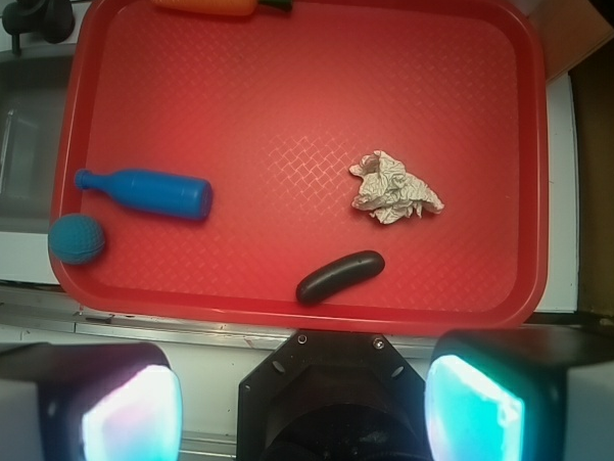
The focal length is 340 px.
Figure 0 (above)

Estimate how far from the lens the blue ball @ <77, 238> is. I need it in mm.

About 247 millimetres

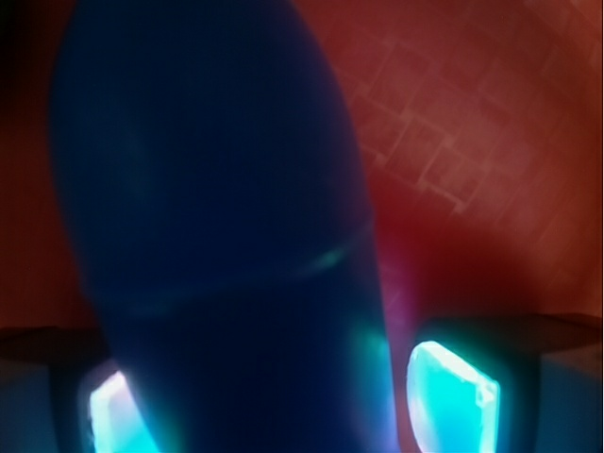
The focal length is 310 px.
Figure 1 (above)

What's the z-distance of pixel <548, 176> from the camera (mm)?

About 61 millimetres

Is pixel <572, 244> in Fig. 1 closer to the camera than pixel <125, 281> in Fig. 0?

Yes

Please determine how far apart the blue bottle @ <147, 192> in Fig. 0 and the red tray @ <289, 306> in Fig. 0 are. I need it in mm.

About 142 millimetres

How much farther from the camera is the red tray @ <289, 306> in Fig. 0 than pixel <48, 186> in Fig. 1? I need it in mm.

211 millimetres

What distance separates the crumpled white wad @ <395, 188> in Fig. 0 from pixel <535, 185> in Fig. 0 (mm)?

About 123 millimetres

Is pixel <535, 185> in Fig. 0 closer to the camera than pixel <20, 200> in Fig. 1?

No

